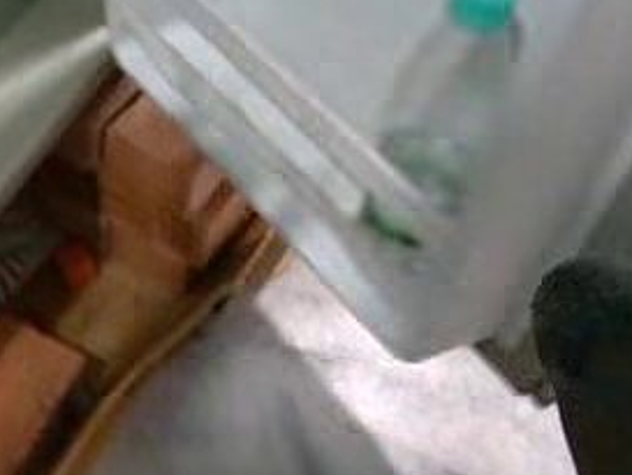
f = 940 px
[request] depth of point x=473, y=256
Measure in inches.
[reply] approximately 17.0 in
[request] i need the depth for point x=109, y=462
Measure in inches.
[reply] approximately 32.0 in
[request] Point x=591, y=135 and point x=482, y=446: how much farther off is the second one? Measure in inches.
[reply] approximately 19.2 in
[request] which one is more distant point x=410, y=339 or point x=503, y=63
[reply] point x=410, y=339
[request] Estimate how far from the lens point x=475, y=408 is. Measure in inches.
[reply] approximately 35.7 in
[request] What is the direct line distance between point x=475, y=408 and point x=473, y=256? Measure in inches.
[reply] approximately 19.8 in
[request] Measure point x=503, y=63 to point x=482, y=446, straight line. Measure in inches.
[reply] approximately 21.7 in
